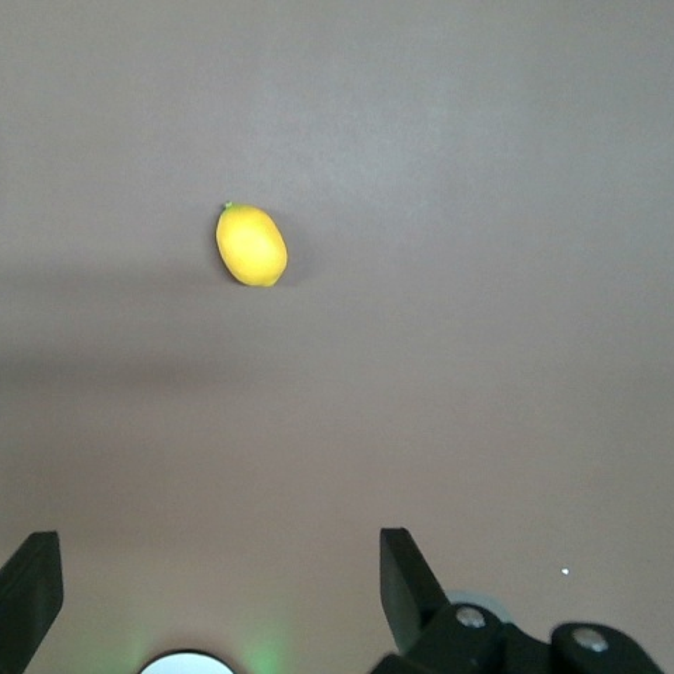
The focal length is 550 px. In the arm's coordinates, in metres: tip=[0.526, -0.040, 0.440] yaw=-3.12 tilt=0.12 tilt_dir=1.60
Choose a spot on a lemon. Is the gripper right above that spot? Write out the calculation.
Lemon: at (249, 239)
Where the gripper would land: (242, 301)
Error right in the picture ≈ 0.007 m
Error up in the picture ≈ 0.067 m
Picture right, in the arm's axes = (cos(yaw), sin(yaw)) = (cos(-3.12), sin(-3.12)) = (-1.000, -0.022)
Picture up, in the arm's axes = (-sin(yaw), cos(yaw)) = (0.022, -1.000)
Move = error right × picture right + error up × picture up = 0.007 × (-1.000, -0.022) + 0.067 × (0.022, -1.000) = (-0.006, -0.067) m
Goal = tip + move = (0.526, -0.040) + (-0.006, -0.067) = (0.520, -0.107) m
Length of the move = √((-0.006)² + (-0.067)²) = 0.067 m
Lined up (within 0.02 m)? 0.067 ≥ 0.02, so no
